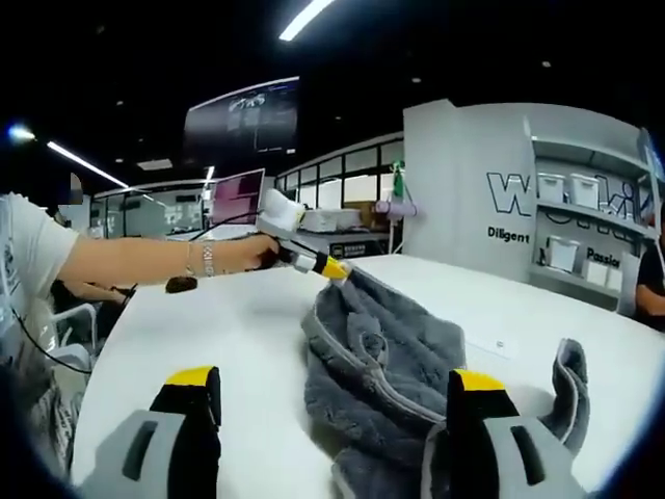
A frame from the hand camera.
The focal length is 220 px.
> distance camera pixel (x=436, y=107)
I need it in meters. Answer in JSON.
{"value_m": 2.03}
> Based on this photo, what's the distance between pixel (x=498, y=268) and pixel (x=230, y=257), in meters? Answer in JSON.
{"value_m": 2.61}
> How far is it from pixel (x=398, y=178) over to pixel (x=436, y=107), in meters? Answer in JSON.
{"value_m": 1.22}
